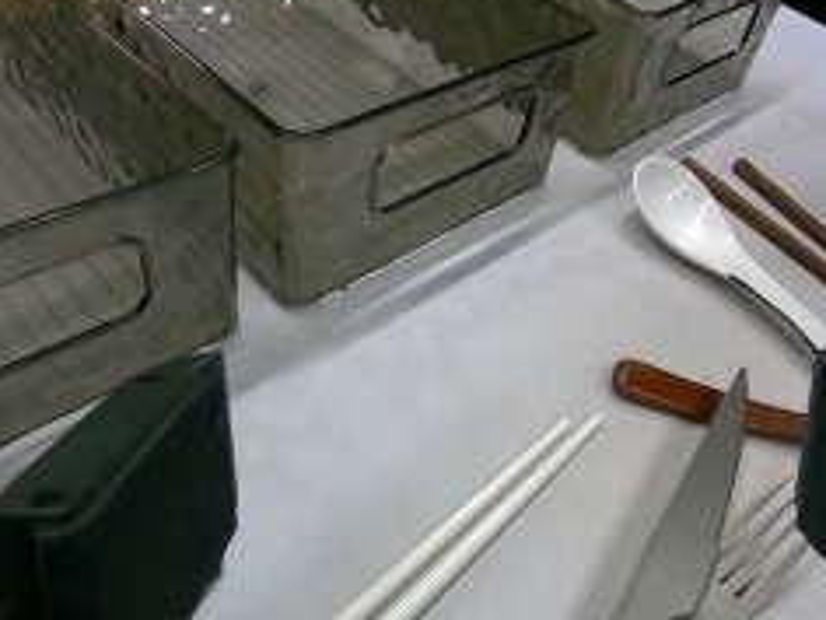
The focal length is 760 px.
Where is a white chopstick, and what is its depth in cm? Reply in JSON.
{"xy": [460, 537], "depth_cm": 23.3}
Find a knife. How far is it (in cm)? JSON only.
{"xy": [673, 572], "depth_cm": 22.2}
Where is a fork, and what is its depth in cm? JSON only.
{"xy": [764, 544], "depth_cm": 24.9}
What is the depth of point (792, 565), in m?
0.245
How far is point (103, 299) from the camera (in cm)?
26.7
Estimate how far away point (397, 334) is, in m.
0.283
